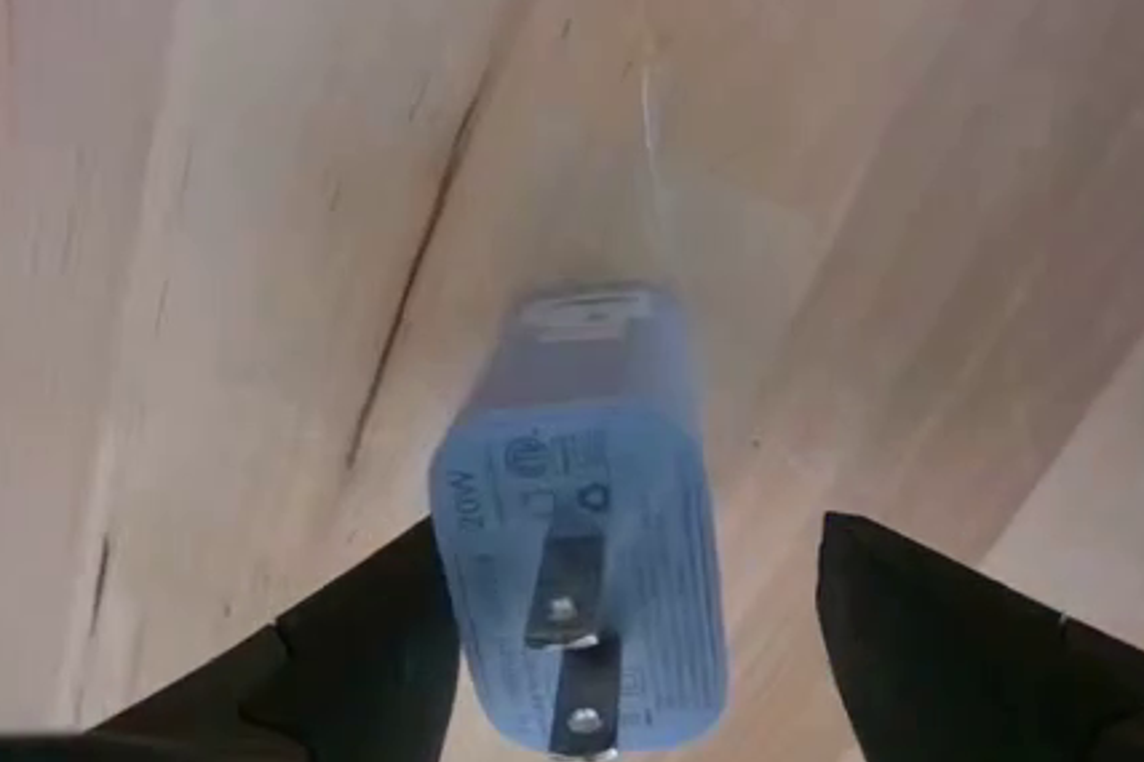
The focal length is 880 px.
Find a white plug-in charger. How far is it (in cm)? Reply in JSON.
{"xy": [570, 493], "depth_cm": 8.4}
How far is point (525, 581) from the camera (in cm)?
8.7
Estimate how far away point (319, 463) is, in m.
0.14
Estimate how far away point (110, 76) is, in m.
0.12
